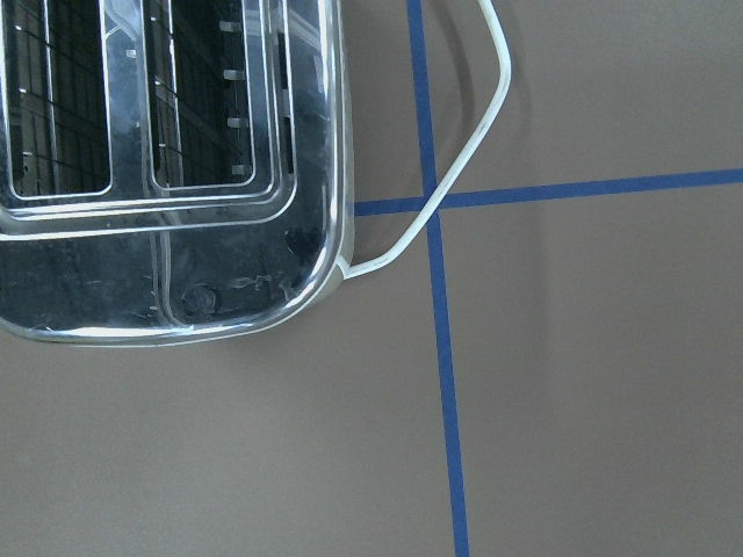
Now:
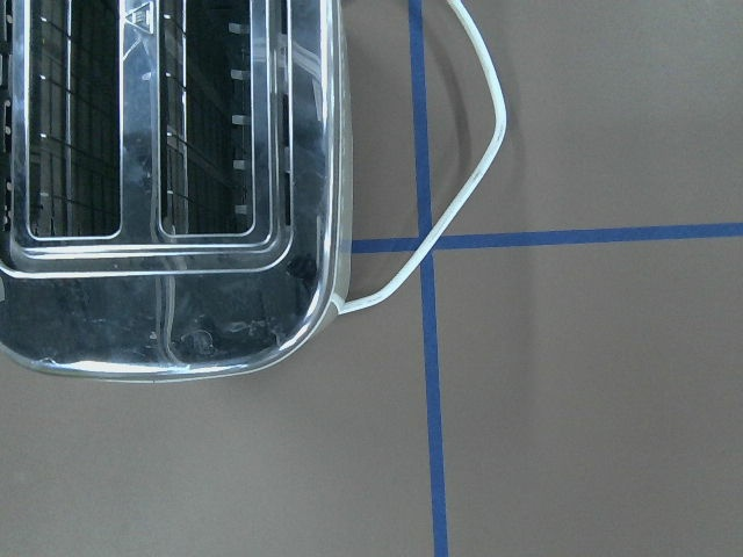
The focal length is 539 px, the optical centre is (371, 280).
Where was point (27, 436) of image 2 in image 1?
[30, 418]
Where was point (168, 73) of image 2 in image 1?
[154, 18]
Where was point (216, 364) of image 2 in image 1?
[221, 324]
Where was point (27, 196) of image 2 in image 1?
[9, 156]
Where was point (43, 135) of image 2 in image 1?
[23, 91]
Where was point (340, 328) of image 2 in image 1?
[346, 294]
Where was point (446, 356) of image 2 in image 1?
[456, 318]
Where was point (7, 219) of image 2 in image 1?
out of view
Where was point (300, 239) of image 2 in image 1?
[304, 187]
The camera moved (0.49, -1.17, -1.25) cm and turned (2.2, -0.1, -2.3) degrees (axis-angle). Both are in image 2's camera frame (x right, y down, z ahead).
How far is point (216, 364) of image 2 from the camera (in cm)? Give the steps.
Match in image 1: (221, 324)
Lens distortion: small
With the camera's turn undone = (221, 324) rotated by (-2.2, 0.1, 2.3) degrees = (219, 339)
Shift in y = 339 - 364 = -25 px
Pixels from centre = 339 - 280 = 59 px
Depth = (focal length * move down - pixels from centre * move ahead) / shift = (539 * (-1.17) - 59 * (-1.25)) / (-25) = (-630.63 - (-73.75)) / (-25) = -556.88 / (-25) = 22.3 cm
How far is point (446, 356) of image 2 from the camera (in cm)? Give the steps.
Match in image 1: (456, 318)
Lens distortion: small
With the camera's turn undone = (456, 318) rotated by (-2.2, 0.1, 2.3) degrees = (455, 342)
Shift in y = 342 - 356 = -14 px
Pixels from centre = 342 - 280 = 62 px
Depth = (focal length * move down - pixels from centre * move ahead) / shift = (539 * (-1.17) - 62 * (-1.25)) / (-14) = (-630.63 - (-77.5)) / (-14) = -553.13 / (-14) = 39.5 cm
